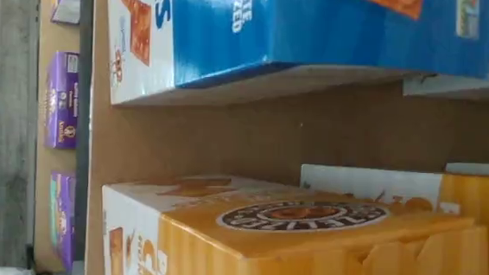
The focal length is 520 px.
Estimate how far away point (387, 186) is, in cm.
28.1
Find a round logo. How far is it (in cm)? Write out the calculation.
Location: (286, 215)
Edge pixels: (220, 216), (388, 216)
Apparent span = 388 − 220 = 168 px
Physical span ≈ 5.3 cm
Distance = focal length × physical span / apparent span = 520 × 5.3 / 168 = 16.4 cm
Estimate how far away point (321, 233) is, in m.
0.136
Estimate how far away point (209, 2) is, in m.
0.163
